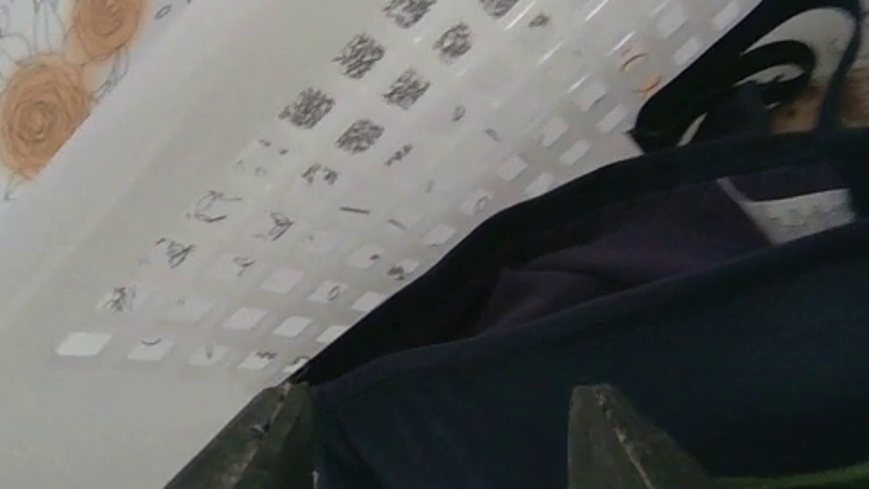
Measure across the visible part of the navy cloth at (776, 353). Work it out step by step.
Physical size ~ 5.7 cm
Edges: (694, 147), (822, 467)
Apparent size = sqrt((822 - 694)**2 + (467 - 147)**2) = 345 px
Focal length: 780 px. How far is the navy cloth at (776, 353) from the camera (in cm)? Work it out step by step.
Depth = focal length * physical size / apparent size = 780 * 5.7 / 345 = 12.9 cm
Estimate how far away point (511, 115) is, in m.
0.142
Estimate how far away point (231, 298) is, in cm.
13.6
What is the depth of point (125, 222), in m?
0.109
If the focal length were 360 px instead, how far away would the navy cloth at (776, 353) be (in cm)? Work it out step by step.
Depth = focal length * physical size / apparent size = 360 * 5.7 / 345 = 5.9 cm
